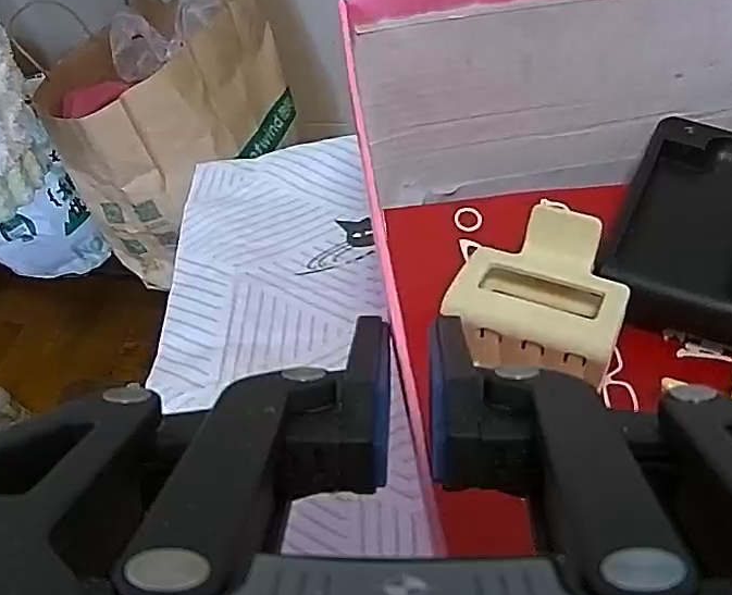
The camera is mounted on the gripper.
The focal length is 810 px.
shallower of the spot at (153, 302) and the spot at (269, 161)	The spot at (269, 161)
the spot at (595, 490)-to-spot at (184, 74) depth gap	31.6 inches
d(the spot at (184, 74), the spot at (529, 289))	28.2 inches
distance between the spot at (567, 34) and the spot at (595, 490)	8.9 inches
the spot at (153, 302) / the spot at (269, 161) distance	36.3 inches
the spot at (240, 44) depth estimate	38.0 inches
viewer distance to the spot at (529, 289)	10.1 inches
